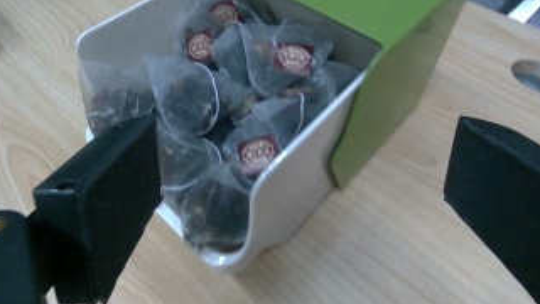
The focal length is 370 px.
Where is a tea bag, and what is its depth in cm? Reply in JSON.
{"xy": [215, 205], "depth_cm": 17.4}
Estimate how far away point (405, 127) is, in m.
0.305
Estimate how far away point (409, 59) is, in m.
0.210
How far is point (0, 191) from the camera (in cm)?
26.0
